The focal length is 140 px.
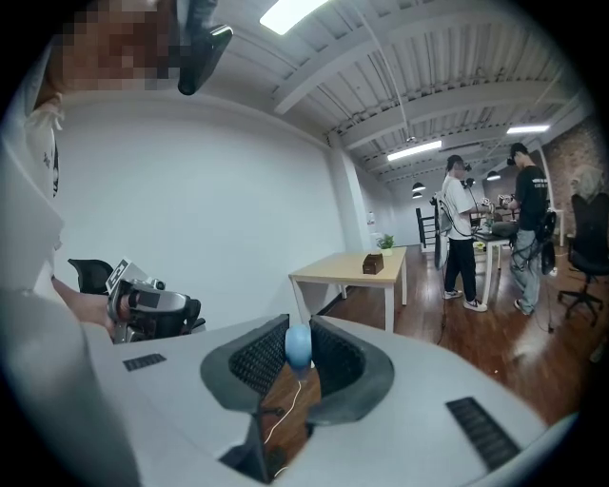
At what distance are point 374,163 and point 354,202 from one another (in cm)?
246.5

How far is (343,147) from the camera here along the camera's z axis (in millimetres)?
2377

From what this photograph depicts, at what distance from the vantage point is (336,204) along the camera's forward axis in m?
2.38

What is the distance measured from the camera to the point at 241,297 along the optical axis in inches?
42.25

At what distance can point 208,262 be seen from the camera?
3.034 feet

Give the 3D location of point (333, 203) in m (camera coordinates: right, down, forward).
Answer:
(0.490, -0.686, 2.316)

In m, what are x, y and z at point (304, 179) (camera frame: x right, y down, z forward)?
(0.011, -0.874, 1.831)

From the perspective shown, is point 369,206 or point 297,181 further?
point 369,206

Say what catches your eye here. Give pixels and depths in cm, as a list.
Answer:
- light wooden table (352,271): 111.2 cm

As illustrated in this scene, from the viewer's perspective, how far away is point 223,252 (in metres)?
1.01

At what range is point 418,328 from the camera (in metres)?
1.07

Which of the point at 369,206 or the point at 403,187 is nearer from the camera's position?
the point at 369,206

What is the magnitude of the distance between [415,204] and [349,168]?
4643 mm

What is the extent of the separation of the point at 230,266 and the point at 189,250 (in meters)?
0.33

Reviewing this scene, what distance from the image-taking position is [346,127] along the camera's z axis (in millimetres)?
2213

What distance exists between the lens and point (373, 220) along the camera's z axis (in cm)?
290.9

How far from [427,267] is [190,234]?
3.63m

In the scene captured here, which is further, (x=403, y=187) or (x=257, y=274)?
(x=403, y=187)
